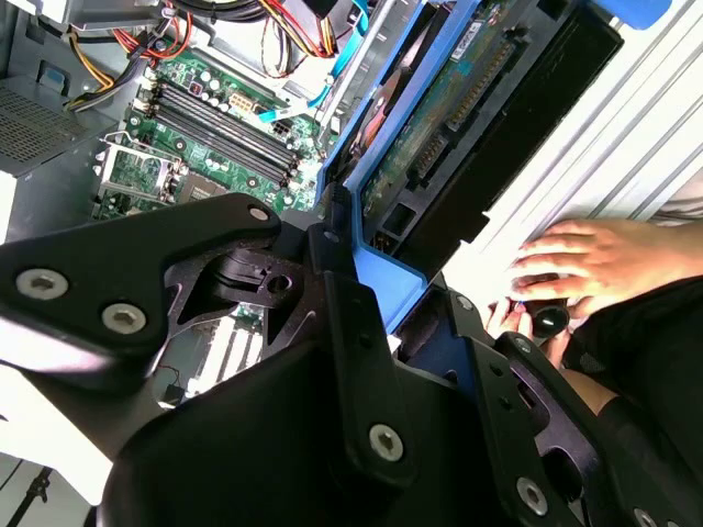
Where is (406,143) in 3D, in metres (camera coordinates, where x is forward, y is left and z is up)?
(0.138, -0.018, 0.038)

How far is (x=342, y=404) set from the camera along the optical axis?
0.224ft

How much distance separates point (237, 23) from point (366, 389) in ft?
1.26

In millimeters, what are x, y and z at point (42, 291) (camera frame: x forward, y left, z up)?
(64, 46, -4)

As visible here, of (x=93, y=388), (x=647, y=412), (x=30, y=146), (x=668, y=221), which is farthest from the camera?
(x=647, y=412)

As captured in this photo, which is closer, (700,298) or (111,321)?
(111,321)

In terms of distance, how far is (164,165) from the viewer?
0.41m

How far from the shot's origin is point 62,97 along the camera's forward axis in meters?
0.39

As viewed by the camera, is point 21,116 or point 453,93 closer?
point 453,93

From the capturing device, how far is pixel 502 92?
0.372ft

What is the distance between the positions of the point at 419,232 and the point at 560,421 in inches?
2.48

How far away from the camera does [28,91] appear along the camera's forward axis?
0.37 meters

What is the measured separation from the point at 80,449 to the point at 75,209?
0.41m

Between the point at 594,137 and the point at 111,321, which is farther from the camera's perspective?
the point at 594,137

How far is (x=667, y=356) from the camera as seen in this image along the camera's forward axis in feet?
2.08

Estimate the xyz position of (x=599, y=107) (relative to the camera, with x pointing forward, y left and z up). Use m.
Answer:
(0.413, -0.239, 0.148)

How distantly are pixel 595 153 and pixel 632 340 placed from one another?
441 mm

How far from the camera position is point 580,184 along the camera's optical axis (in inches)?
17.82

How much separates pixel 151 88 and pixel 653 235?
51.4 centimetres

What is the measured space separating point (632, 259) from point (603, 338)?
0.40 meters

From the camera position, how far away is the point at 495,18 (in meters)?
0.12

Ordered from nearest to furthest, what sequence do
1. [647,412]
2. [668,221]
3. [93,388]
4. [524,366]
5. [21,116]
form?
[93,388], [524,366], [21,116], [668,221], [647,412]

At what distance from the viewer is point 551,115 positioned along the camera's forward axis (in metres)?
0.11
